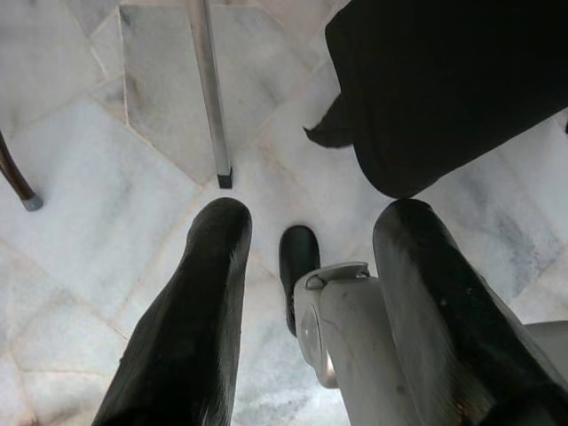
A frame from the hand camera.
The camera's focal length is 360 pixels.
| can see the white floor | yes |
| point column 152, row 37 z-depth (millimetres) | 623 |
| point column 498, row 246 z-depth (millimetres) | 654 |
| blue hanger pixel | blue hanger not visible |
